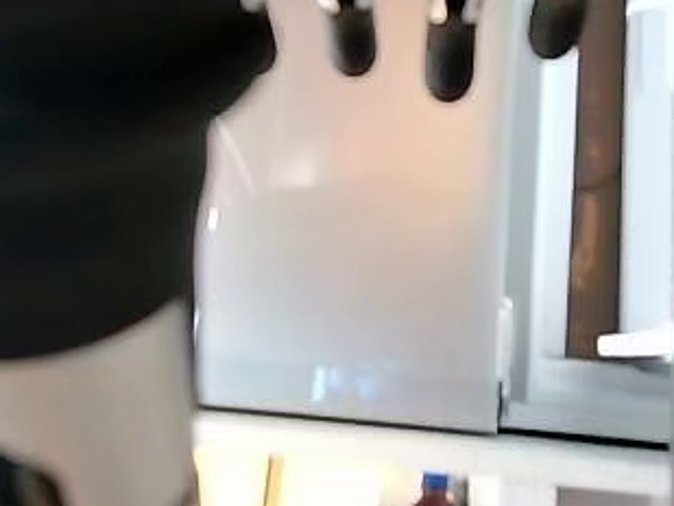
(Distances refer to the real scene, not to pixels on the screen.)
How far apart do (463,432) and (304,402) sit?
12.8cm

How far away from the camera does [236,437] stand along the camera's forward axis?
534mm

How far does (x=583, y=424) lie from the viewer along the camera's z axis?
568mm

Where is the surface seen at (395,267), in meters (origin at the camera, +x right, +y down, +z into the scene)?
(0.050, 0.011, 0.566)

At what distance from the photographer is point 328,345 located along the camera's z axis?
1.830 ft

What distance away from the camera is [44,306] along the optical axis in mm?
65

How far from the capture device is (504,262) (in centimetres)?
57.2

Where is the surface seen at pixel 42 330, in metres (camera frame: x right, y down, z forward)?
(-0.028, 0.007, 0.067)

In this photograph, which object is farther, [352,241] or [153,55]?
[352,241]

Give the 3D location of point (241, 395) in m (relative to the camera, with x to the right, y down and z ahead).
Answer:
(-0.076, 0.115, 0.558)

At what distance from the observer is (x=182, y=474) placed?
0.090 m

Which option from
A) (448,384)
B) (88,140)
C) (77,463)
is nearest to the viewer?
(88,140)

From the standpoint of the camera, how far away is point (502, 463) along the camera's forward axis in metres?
0.483

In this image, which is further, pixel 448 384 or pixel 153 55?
pixel 448 384

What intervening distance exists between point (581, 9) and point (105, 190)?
124 millimetres

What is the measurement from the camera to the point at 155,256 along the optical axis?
0.068 meters

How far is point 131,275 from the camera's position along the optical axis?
68 mm

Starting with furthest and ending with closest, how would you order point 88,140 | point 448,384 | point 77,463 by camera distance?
point 448,384
point 77,463
point 88,140

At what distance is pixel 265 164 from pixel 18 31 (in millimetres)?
544

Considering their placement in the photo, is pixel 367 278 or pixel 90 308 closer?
pixel 90 308

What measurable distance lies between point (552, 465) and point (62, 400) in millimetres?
461

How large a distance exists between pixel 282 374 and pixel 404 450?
11.6cm

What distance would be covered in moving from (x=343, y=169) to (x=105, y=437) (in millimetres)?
517
